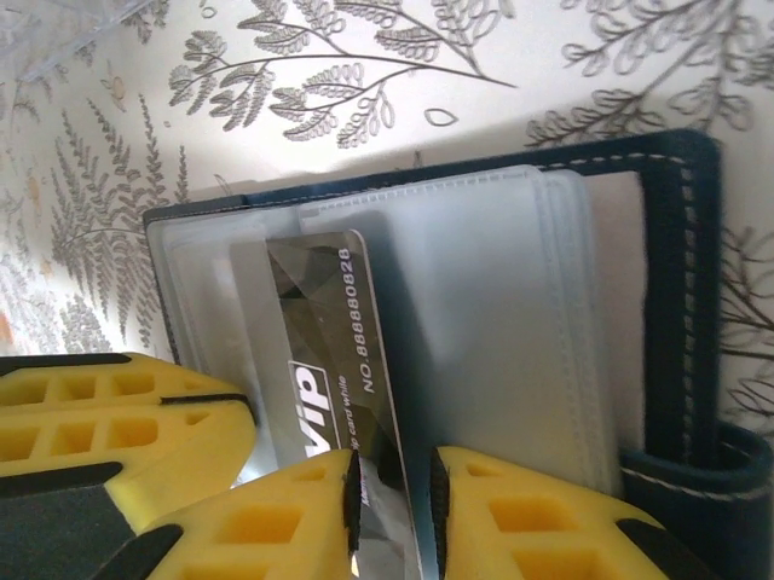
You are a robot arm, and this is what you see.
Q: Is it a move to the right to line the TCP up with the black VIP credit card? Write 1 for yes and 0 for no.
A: 0
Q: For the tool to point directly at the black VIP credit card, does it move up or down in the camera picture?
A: up
